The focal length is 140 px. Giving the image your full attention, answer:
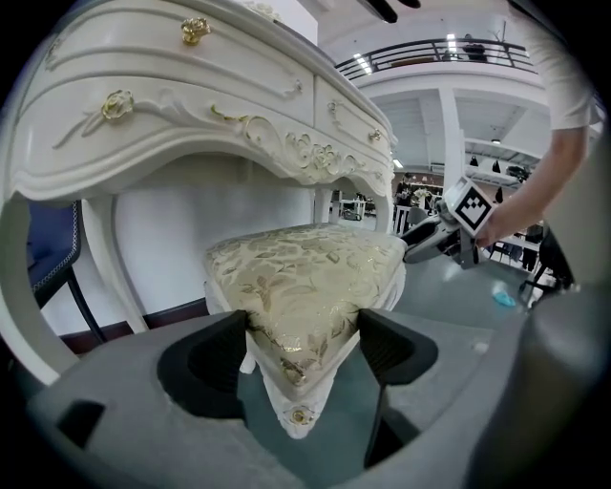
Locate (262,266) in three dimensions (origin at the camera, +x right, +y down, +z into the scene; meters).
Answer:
(-0.034, 0.020, 0.110)

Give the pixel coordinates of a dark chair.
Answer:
(48, 247)

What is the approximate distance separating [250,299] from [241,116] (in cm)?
17.5

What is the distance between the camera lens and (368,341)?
7.0 cm

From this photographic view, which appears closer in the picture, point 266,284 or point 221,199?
point 266,284

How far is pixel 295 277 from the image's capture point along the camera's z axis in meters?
0.102

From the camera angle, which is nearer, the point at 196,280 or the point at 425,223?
the point at 425,223

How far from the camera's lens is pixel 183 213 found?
38.9cm

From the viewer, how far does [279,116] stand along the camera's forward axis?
0.153 meters

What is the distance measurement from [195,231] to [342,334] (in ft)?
1.797

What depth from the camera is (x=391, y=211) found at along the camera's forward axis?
21.45 inches

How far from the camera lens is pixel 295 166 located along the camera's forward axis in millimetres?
189

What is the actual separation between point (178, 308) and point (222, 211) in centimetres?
40.8

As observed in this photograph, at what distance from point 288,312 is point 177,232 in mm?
525

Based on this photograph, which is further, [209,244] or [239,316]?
[209,244]

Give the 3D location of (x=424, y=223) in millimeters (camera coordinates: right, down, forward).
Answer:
(271, -40, 273)

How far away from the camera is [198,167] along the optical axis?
1.221ft

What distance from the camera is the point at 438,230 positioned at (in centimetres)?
21.8
